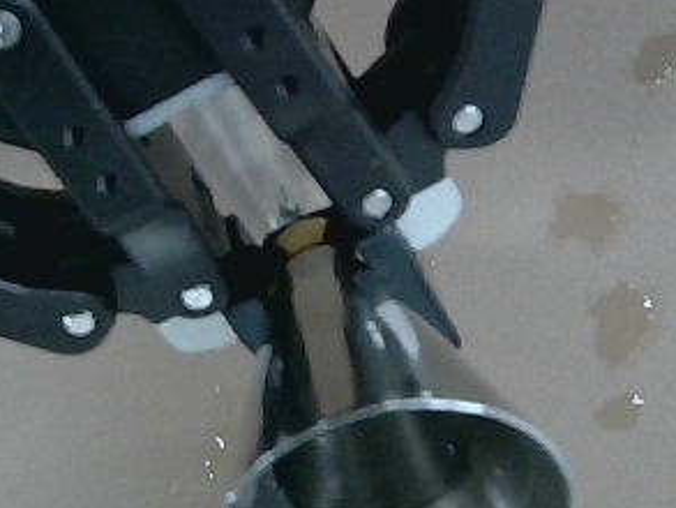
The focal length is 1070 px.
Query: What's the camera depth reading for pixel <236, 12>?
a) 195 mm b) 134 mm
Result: b)
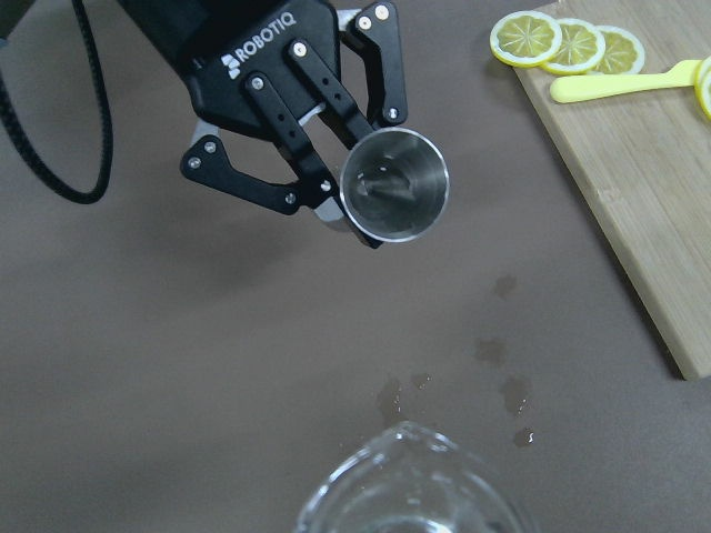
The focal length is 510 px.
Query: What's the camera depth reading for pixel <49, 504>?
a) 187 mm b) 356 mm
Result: b)
